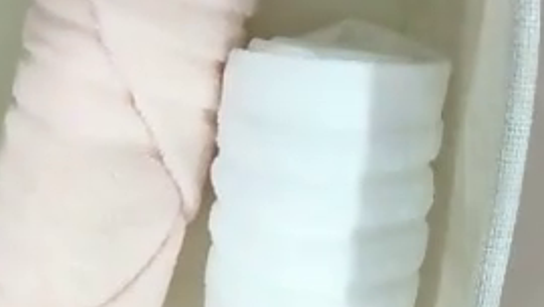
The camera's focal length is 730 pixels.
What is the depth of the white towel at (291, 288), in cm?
26.8
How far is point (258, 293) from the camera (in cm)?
25.6
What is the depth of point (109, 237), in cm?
25.8
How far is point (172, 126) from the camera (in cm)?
24.8
